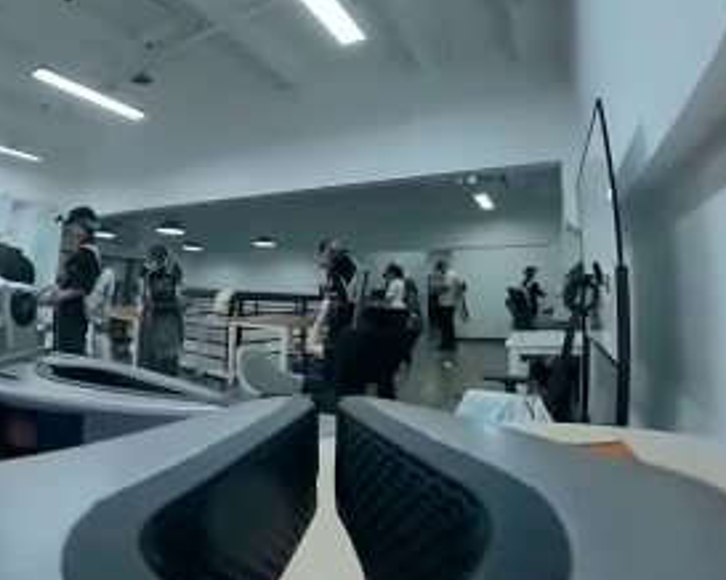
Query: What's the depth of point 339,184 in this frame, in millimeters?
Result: Close to 3828 mm.
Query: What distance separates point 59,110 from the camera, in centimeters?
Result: I'd estimate 435.2 cm.
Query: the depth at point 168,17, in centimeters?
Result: Somewhere near 280.5 cm.
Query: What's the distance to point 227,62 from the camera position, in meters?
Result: Roughly 3.640 m from the viewpoint.
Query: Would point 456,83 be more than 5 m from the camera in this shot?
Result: no
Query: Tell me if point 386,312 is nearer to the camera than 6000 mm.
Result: yes
